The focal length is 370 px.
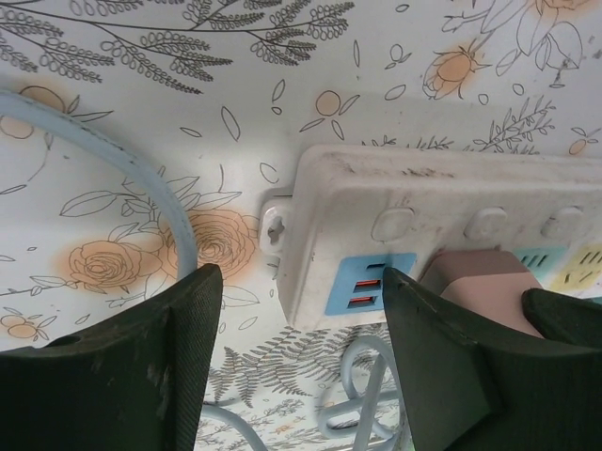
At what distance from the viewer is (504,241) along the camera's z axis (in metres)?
0.16

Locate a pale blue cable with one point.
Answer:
[93,141]

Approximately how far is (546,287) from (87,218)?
0.22 meters

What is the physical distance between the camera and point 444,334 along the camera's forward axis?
80mm

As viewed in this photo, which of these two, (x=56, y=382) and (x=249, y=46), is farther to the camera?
(x=249, y=46)

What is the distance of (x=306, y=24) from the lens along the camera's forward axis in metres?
0.11

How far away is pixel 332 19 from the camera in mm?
115

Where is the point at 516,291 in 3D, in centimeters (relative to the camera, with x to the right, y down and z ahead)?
(8.3, 2.5, 13.8)

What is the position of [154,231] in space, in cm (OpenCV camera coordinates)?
(-5.7, 0.2, 14.6)

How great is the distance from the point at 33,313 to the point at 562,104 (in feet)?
0.81

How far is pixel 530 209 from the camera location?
148 millimetres

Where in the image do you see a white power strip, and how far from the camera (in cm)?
[423, 197], 12.8 cm

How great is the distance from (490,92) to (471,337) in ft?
0.37

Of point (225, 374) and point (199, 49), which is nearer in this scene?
point (199, 49)

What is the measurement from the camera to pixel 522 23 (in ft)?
0.43

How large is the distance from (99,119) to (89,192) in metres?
0.03

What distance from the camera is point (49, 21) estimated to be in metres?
0.10

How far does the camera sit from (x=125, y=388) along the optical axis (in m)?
0.07
